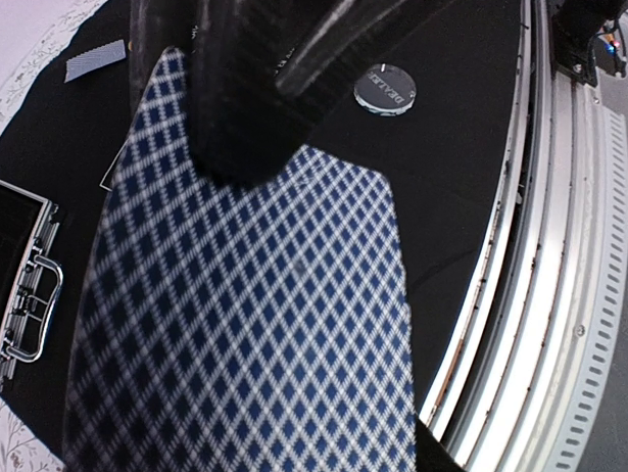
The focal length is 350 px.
From where the picture was taken, the point at [343, 267] is about 6 cm away.
As for the point at [38, 29] and the point at [547, 308], the farther away is the point at [38, 29].
Of the two, the point at [17, 225] and the point at [523, 387], the farther is the point at [17, 225].
From the lens, the point at [441, 216] is about 27 cm away.
The picture puts the point at [398, 203] at a depth of 28 cm.
